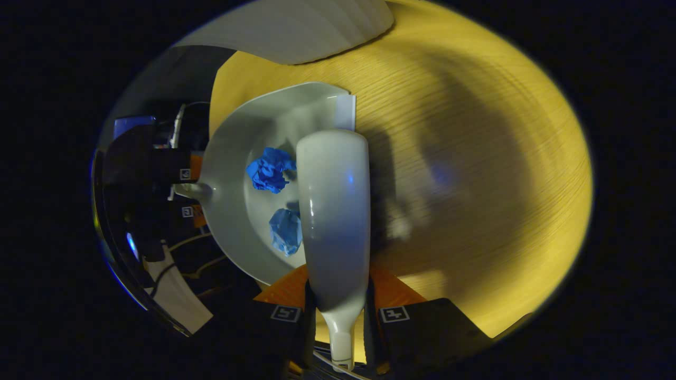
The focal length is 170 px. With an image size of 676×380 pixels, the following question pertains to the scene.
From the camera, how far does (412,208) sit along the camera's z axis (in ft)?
0.368

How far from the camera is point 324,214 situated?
8.3 centimetres

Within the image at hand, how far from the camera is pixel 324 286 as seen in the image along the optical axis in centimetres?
8.7

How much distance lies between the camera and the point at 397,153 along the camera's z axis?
0.108 m

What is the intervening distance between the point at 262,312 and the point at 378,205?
110mm

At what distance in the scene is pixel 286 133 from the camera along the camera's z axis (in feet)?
0.498

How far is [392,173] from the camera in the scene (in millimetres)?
114

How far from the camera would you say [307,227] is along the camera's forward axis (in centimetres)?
8.6

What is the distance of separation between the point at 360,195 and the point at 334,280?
5.7 cm

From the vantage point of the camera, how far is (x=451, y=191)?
95 mm

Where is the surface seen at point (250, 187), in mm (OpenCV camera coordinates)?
(-116, -9, 202)

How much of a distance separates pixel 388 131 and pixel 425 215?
0.072 m

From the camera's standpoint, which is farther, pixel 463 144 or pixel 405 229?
pixel 405 229

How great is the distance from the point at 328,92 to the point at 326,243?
124 mm

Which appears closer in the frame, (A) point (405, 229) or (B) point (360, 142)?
(B) point (360, 142)

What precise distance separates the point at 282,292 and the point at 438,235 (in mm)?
115

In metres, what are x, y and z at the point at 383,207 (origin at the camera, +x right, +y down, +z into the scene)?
(0.033, 0.011, 0.123)

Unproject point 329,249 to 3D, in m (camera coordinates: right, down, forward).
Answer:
(-0.005, 0.033, 0.085)

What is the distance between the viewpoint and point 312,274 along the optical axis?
89mm

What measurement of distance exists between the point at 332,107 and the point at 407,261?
15.5 centimetres

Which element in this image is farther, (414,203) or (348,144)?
(414,203)
